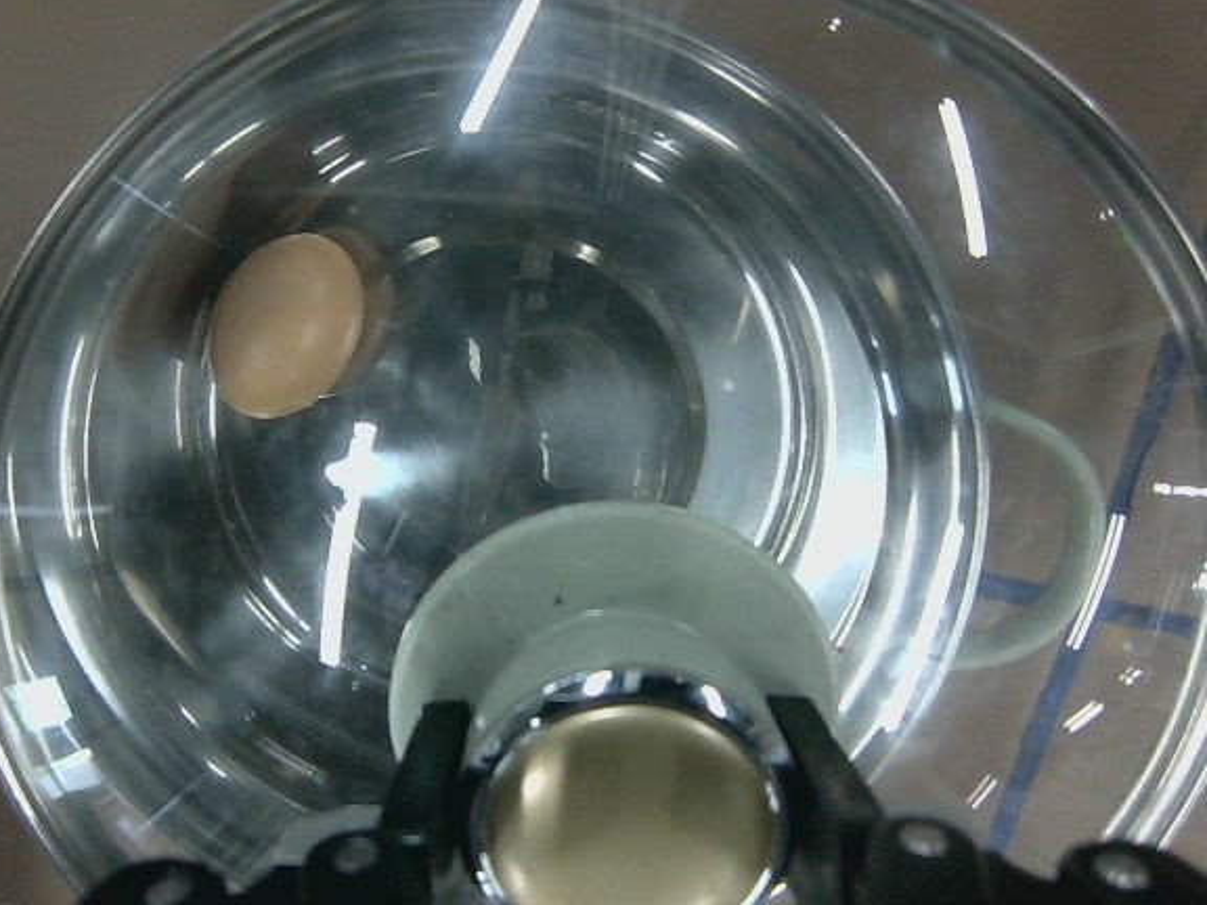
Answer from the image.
[request] How much distance separates the camera from the tan egg at (288, 319)? Use a full sentence.
[reply] The tan egg at (288, 319) sits 11 inches from the camera.
[request] Measured side to side, is the tan egg at (288, 319) larger than 1 inch? Return a boolean.
[reply] true
